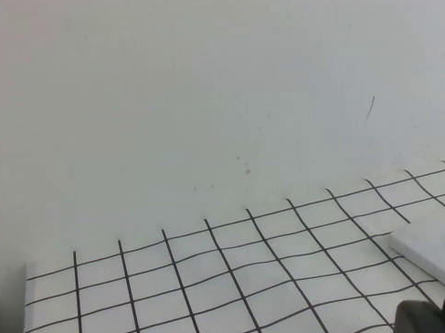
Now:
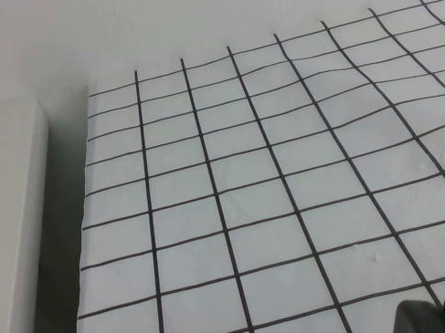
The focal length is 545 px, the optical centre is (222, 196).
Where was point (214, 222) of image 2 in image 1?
out of view
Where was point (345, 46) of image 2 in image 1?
[268, 236]
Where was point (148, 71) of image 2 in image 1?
[87, 253]
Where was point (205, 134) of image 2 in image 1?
[141, 329]
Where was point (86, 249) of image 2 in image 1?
out of view
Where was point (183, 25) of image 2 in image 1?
[121, 212]
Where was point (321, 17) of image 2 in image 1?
[246, 205]
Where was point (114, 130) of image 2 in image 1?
[52, 321]
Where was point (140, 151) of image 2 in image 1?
out of view
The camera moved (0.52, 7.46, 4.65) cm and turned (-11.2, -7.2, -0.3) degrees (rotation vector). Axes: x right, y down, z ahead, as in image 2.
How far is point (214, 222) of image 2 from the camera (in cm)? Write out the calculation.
Match in image 1: out of view, so can't triangulate
Depth by eye ≈ 37.9 cm
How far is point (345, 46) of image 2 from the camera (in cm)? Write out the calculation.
Match in image 1: (268, 236)
Lens distortion: small
Corrected for the turn = (268, 236) rotated by (11.2, 7.2, 0.3) degrees = (339, 129)
Disparity in y = 129 - 46 = 83 px
Pixels from centre = 129 - 196 = -67 px
Depth = (focal length × move down - pixels from centre × move ahead) / disparity = (545 × 7.46 - (-67) × 4.65) / 83 = (4065.7 - (-311.55)) / 83 = 4377.25 / 83 = 52.7 cm
